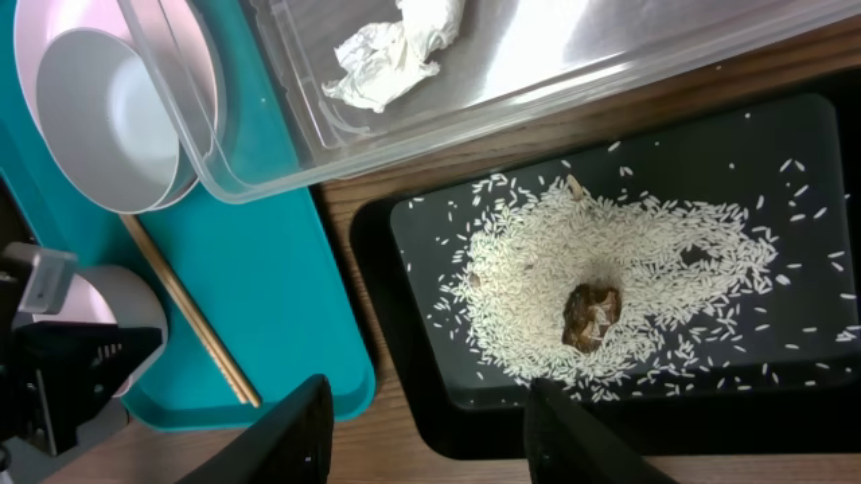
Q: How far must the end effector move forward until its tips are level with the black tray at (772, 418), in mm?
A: 114 millimetres more.
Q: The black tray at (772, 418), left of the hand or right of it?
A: Right!
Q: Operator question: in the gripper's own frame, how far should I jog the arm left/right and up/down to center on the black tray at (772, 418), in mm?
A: It's 199 millimetres to the right and 126 millimetres down.
